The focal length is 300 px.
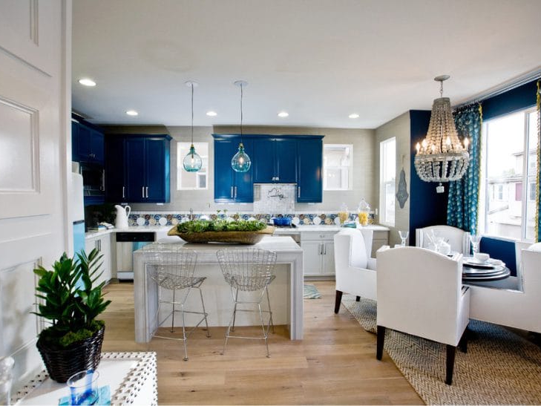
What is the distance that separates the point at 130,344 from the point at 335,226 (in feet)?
12.1

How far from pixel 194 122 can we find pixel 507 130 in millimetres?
4438

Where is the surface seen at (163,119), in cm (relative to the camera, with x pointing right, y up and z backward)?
(-175, 136, -495)

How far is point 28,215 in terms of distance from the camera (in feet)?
4.14

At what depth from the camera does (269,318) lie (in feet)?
10.6

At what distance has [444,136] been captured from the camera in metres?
3.02

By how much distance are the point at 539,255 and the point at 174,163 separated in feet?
16.7

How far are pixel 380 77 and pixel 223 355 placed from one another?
3.10 meters

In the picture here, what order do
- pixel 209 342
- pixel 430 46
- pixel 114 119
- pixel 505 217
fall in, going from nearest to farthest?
pixel 430 46 → pixel 209 342 → pixel 505 217 → pixel 114 119

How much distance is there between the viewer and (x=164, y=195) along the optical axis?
5177 mm

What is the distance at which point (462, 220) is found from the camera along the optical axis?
387 cm

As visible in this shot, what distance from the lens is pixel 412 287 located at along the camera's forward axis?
2311 millimetres

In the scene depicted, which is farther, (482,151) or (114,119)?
(114,119)

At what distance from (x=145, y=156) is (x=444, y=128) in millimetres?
4435

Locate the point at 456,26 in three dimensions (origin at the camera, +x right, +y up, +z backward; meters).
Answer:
(1.34, 1.27, -2.13)

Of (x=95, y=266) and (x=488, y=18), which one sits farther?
(x=95, y=266)

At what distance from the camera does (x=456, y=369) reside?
7.84 feet

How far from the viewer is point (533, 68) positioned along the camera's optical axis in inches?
111

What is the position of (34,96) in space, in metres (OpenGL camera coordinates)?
(-0.99, 0.45, -1.28)

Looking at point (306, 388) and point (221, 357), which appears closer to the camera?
point (306, 388)

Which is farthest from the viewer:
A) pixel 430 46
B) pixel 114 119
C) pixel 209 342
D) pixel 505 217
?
pixel 114 119

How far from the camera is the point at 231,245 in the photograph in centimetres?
312

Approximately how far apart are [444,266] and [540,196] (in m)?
1.60
